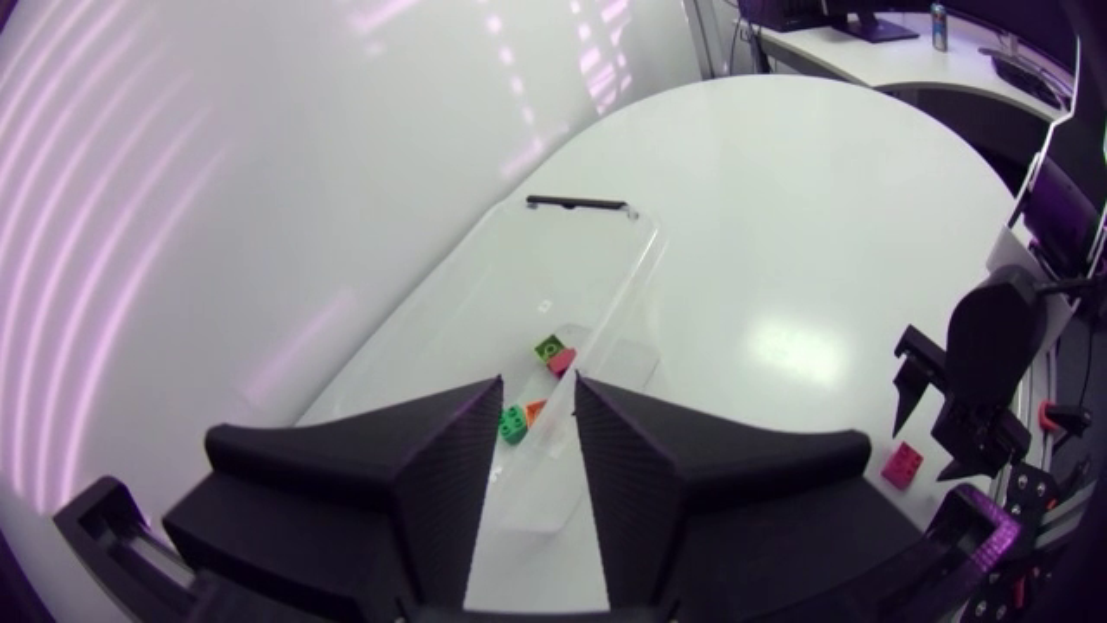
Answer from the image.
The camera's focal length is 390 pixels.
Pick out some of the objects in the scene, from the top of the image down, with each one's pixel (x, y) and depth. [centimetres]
clear plastic bin: [524, 274], 44.1 cm
red toy block: [563, 360], 41.7 cm
green toy block: [512, 428], 39.9 cm

